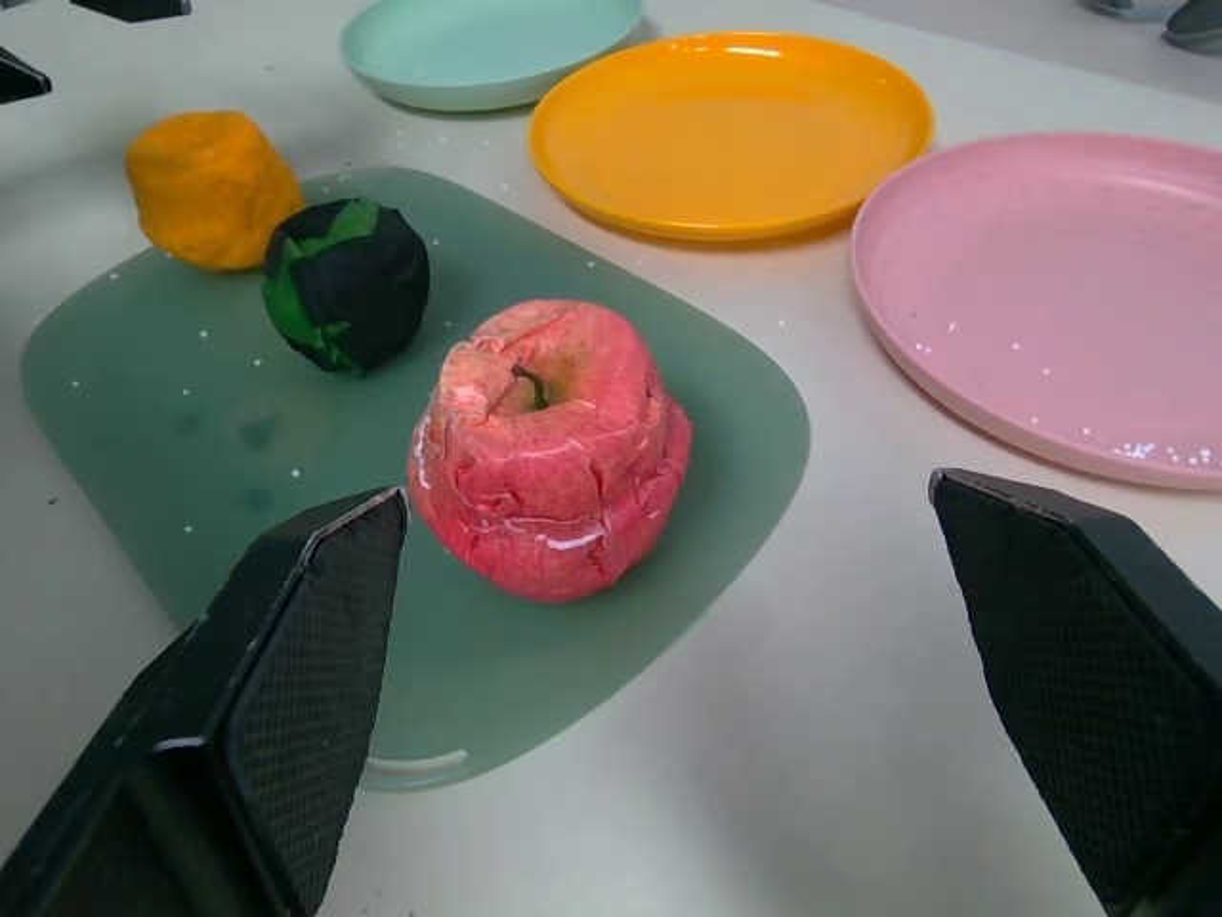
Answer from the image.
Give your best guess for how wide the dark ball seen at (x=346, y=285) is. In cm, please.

5.7 cm.

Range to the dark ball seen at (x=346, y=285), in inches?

10.1 in.

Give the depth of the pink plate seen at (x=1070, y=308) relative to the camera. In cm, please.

28.3 cm.

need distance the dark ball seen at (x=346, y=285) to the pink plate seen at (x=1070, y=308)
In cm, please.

26.5 cm.

